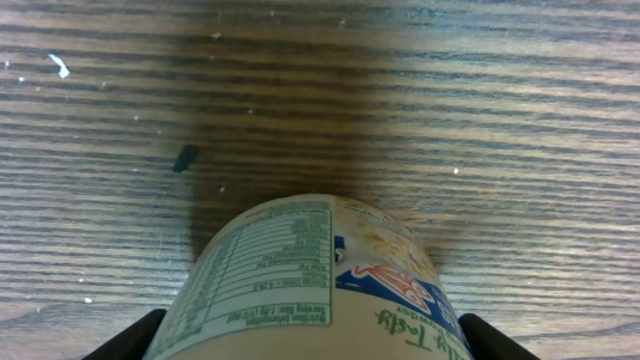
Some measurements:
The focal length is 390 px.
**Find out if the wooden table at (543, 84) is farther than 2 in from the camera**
yes

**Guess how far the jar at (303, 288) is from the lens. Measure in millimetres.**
66 mm

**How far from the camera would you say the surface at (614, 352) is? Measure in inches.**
4.7 in

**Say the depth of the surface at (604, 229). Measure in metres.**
0.104 m

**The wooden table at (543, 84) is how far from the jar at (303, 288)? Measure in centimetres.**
7.3 cm

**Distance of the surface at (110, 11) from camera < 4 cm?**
no

